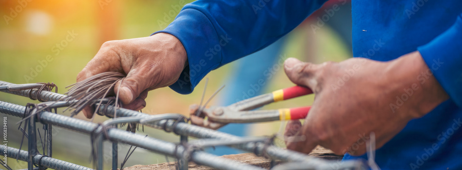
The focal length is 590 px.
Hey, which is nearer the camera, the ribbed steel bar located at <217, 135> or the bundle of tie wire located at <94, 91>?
the ribbed steel bar
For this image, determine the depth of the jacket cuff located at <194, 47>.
99.7 cm
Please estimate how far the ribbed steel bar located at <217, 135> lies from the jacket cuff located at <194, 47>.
31.7 cm
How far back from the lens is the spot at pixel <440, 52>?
68.8 cm
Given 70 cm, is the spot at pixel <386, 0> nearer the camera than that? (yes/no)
no
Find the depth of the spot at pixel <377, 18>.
85.3 cm
